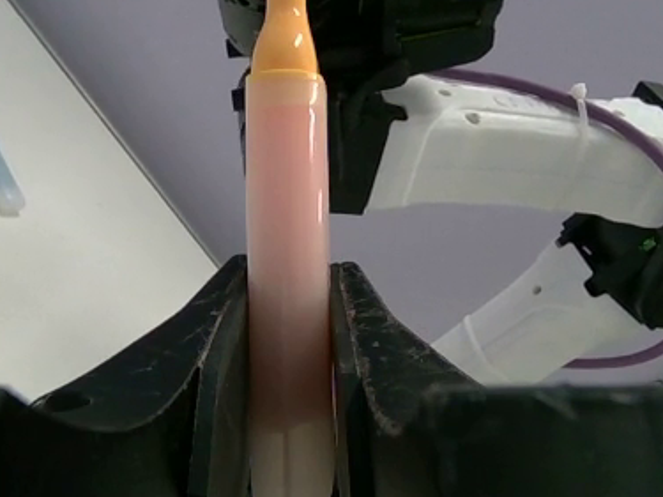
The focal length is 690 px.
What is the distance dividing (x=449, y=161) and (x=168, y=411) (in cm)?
29.1

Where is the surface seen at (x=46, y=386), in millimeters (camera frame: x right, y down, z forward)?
(-194, 94, 476)

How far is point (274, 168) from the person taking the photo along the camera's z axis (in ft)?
0.387

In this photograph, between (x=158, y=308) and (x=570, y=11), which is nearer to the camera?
(x=158, y=308)

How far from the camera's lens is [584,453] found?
3.4 cm

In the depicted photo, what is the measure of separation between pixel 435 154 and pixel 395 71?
53 millimetres

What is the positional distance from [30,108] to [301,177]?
61.4 cm

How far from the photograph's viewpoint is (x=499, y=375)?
46.7cm

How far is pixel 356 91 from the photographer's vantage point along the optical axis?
30.4 cm

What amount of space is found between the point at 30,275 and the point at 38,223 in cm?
5.8

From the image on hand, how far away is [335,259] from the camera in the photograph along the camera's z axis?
0.820 metres

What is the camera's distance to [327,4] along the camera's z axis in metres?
0.289

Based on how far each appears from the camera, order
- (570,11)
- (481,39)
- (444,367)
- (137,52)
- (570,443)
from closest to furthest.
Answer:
(570,443), (444,367), (481,39), (570,11), (137,52)

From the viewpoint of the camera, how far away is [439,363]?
0.290 ft

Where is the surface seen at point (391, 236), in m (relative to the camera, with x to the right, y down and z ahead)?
(0.069, -0.015, 0.800)

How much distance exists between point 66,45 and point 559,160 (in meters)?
0.646

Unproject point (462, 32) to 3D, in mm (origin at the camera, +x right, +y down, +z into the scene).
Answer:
(59, -97, 305)

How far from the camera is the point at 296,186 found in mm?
118

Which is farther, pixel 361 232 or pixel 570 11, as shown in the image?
pixel 361 232

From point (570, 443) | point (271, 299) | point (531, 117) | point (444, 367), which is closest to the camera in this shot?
point (570, 443)

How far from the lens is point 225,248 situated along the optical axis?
83.9cm

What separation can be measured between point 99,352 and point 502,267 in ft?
1.481

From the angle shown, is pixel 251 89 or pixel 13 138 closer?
pixel 251 89
